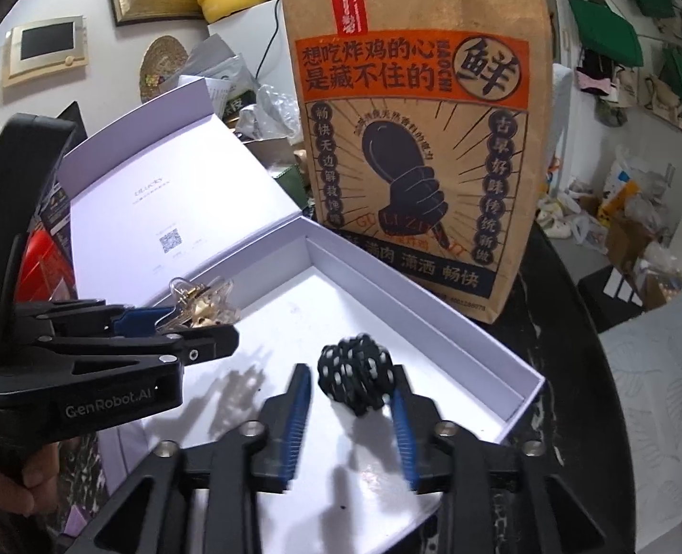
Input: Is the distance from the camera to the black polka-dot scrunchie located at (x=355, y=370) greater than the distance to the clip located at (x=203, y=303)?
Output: No.
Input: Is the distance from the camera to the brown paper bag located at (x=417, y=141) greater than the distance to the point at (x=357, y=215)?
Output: No.
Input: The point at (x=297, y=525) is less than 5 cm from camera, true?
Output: No.
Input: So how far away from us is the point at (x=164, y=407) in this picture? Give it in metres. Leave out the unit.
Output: 0.079
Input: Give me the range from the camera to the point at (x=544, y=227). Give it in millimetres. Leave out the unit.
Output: 1336
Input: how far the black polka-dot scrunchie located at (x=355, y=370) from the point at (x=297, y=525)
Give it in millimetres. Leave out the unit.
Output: 106
